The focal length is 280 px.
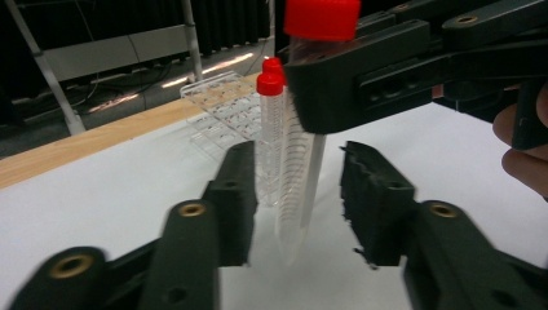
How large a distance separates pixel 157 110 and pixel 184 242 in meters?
0.451

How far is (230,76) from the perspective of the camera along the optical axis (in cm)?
35.3

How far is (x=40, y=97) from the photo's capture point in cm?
174.3

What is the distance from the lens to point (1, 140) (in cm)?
141.0

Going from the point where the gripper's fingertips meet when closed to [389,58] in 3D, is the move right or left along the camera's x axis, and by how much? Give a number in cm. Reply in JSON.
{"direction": "right", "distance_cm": 2.4}

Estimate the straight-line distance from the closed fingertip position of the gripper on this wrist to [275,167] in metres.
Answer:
0.149

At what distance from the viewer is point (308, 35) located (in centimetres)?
9.0

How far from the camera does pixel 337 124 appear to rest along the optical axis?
0.290 feet

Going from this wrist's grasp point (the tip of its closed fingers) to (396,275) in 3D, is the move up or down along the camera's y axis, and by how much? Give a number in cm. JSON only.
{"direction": "down", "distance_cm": 9.0}

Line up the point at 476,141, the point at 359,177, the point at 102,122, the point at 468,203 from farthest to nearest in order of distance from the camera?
1. the point at 102,122
2. the point at 476,141
3. the point at 468,203
4. the point at 359,177

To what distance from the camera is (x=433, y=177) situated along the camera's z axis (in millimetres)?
315

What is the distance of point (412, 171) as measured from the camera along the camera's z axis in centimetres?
32.4

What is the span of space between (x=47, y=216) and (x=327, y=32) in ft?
1.031

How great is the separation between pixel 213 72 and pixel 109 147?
176.1 centimetres

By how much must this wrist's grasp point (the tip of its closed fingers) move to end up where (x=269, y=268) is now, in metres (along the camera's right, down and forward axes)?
(-0.013, 0.085, 0.118)

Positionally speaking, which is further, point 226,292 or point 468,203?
point 468,203

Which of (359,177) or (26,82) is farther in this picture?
(26,82)

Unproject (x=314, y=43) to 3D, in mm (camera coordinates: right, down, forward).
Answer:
(13, -36, 90)

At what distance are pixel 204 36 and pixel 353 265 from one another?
7.388ft

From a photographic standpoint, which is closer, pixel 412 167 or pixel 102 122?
pixel 412 167

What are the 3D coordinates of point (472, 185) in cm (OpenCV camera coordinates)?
(21.8, 3.2, 30.6)

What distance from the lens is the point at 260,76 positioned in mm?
217

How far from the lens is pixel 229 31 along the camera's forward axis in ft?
7.427

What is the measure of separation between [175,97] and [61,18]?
2.284ft

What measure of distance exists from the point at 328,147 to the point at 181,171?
181 mm

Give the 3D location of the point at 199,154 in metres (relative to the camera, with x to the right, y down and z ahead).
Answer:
(-0.091, -0.002, 0.345)

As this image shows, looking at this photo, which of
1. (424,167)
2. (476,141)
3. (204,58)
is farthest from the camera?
(204,58)
